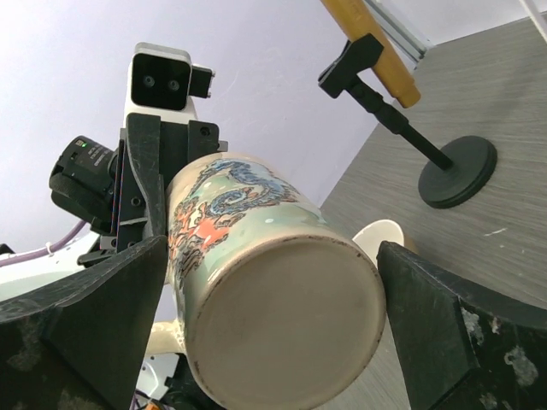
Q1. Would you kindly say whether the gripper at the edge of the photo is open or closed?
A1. Partly open, around an object

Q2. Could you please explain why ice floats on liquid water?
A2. Ice floats because water expands as it freezes, making ice less dense than liquid water.

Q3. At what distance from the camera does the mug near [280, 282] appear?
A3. 11.5 cm

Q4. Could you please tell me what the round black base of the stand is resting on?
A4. A grey wood-look surface

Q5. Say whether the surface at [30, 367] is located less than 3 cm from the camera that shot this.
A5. no

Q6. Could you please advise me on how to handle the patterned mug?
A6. Please hold it firmly but gently and set it down softly, as it could chip or break if dropped.

